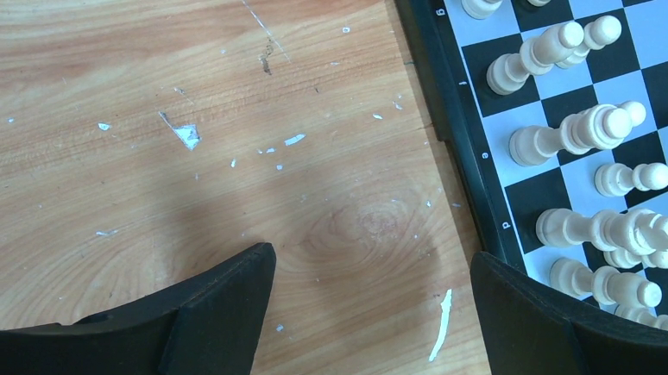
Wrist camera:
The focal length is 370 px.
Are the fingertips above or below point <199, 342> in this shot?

above

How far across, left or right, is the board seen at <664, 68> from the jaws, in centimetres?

14.8 cm to the right

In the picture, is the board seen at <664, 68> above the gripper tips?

yes

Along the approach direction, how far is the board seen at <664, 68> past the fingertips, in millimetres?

approximately 97 mm

